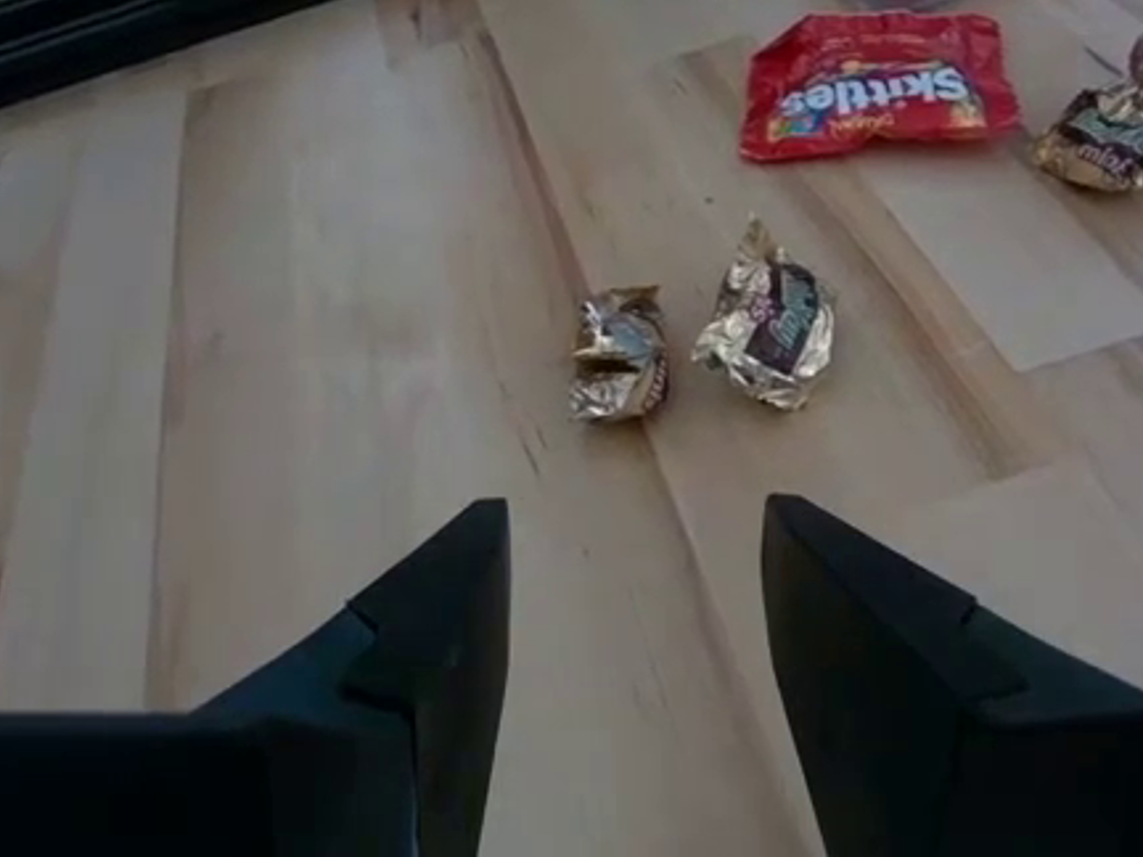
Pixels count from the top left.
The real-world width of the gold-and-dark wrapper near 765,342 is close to 3.1 centimetres.
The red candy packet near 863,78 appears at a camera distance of 28.0 centimetres.
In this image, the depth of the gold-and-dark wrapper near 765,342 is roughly 21.6 centimetres.
